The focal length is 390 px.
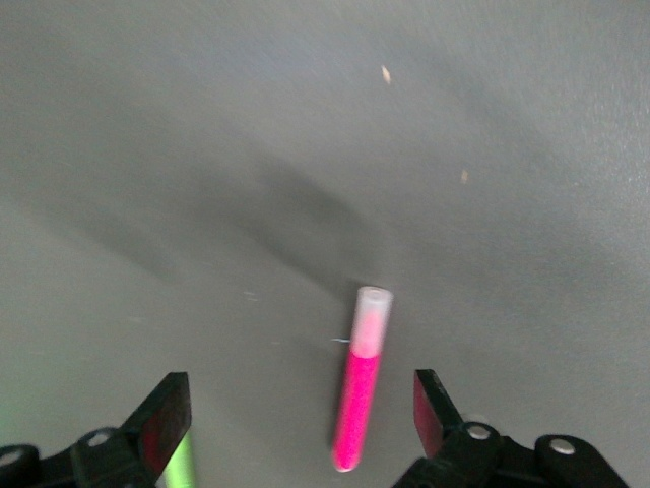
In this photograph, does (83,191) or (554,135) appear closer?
(554,135)

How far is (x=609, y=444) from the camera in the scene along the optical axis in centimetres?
20.8

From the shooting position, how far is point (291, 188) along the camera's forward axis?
0.183 m

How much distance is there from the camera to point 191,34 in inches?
6.46

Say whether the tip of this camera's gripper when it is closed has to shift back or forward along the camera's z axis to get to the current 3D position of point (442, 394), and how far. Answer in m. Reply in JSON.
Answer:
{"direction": "back", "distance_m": 0.036}

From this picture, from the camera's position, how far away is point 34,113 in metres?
0.193

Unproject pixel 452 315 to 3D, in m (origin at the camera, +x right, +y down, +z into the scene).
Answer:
(0.062, 0.033, 0.195)

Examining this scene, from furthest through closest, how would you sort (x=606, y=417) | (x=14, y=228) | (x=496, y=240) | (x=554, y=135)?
(x=14, y=228), (x=606, y=417), (x=496, y=240), (x=554, y=135)

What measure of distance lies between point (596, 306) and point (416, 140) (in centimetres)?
11.3

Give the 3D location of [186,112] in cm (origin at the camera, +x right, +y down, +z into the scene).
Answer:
(-6.5, -6.2, 17.8)

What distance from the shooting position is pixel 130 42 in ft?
0.559

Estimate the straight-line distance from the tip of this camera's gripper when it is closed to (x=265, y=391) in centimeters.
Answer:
8.4

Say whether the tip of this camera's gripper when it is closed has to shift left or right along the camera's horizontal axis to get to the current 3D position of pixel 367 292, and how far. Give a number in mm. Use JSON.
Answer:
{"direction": "right", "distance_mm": 29}

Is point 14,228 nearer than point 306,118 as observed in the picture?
No

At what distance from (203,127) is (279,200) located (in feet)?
0.157

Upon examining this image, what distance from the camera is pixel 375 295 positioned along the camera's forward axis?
0.630 feet

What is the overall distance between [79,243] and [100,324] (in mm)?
55

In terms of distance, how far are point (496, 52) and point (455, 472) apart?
0.141 metres

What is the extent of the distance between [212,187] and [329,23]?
0.090 m

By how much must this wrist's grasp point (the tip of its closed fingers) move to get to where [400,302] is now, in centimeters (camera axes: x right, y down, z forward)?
(4.7, -3.5, 3.3)

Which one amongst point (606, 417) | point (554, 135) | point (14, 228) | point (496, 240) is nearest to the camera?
point (554, 135)

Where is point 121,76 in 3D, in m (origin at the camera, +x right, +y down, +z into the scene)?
(-0.094, -0.078, 0.177)

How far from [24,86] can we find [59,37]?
3.3 centimetres

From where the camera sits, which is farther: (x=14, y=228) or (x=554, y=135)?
(x=14, y=228)

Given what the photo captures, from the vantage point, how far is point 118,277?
22.5 cm

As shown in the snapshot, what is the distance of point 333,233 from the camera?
0.619 ft

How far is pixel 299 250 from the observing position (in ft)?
0.643
